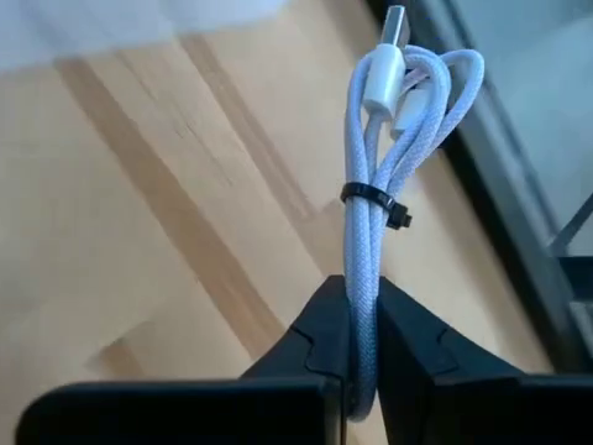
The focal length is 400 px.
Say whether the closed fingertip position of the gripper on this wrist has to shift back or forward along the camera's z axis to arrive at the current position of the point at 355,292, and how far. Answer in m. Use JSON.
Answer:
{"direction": "back", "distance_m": 0.019}

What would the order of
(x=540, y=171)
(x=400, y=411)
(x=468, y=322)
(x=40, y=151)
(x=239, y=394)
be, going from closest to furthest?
(x=239, y=394) < (x=400, y=411) < (x=40, y=151) < (x=468, y=322) < (x=540, y=171)

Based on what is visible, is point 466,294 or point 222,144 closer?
point 222,144

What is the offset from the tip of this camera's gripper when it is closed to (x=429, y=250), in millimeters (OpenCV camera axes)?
(52, -4, 98)

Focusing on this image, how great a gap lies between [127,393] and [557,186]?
2095 millimetres

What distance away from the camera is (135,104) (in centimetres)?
15.0

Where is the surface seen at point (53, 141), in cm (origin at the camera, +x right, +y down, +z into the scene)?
(-8.0, -2.7, 13.7)

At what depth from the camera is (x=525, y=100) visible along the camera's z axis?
67.52 inches

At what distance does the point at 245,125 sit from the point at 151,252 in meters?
0.06

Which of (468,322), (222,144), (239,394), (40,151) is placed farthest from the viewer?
(468,322)

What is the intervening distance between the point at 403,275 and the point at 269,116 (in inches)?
3.91

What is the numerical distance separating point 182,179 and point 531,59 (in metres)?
2.11

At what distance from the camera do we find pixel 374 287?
90 mm

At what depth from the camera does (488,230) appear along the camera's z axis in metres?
0.23

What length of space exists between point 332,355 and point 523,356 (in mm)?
221

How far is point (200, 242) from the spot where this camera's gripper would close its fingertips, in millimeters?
72

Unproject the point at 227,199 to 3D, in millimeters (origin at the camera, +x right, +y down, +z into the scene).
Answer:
(-27, -9, 161)

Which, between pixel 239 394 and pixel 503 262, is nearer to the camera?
pixel 239 394

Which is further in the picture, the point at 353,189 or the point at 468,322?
the point at 468,322

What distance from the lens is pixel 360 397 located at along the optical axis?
82 millimetres

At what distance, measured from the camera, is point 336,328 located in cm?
7.3

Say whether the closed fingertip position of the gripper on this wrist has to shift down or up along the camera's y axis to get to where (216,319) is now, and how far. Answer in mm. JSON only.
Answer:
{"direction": "down", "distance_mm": 18}

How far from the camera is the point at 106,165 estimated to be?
0.14 meters

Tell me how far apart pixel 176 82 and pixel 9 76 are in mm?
52

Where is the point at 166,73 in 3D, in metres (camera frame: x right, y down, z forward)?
(-0.049, -0.057, 0.155)

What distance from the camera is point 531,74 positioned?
1.76 metres

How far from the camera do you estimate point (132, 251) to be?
0.14 metres
